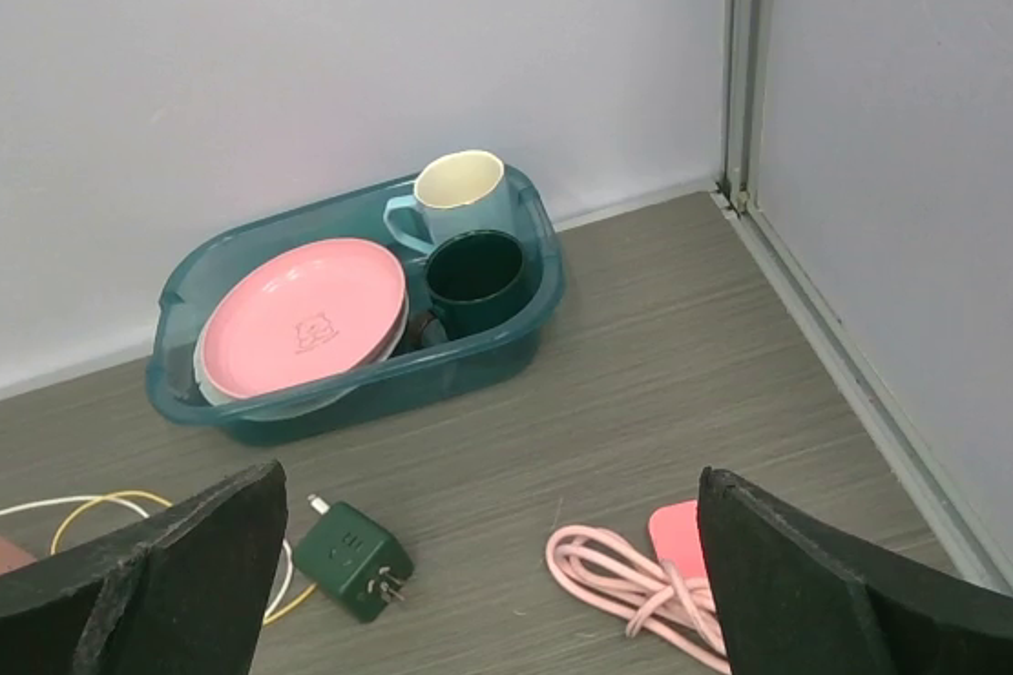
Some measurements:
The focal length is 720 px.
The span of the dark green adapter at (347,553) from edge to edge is 5.6 centimetres.
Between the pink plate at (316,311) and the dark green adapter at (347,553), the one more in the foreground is the dark green adapter.
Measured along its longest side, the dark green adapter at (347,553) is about 8.2 centimetres.
